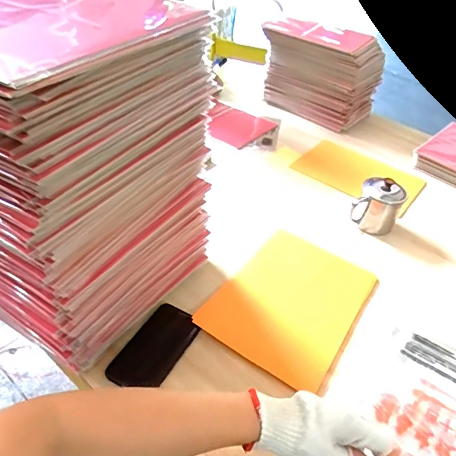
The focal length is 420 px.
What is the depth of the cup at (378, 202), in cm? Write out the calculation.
Endpoints: (391, 178), (364, 232)
True size ≈ 12.8 cm
Size in the image = √((391 - 364)² + (232 - 178)²) = 60 px
Depth = focal length · true size / size in the image = 420 · 12.8 / 60 = 89.6 cm
